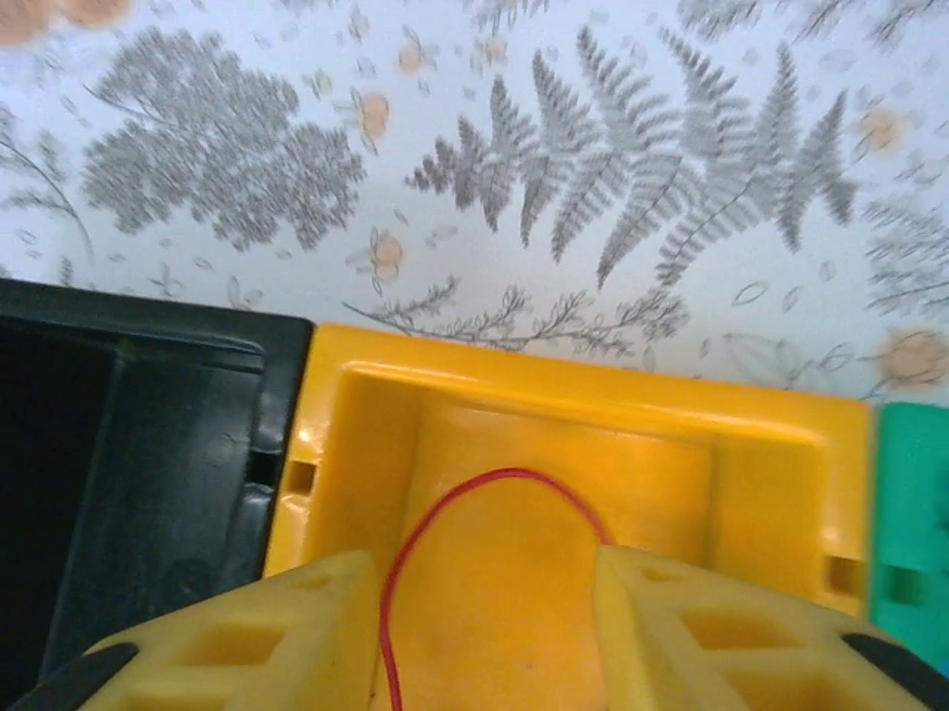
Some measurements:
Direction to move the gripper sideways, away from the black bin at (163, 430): right.
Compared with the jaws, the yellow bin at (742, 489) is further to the right in the image.
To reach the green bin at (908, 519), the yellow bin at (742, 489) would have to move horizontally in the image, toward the right.
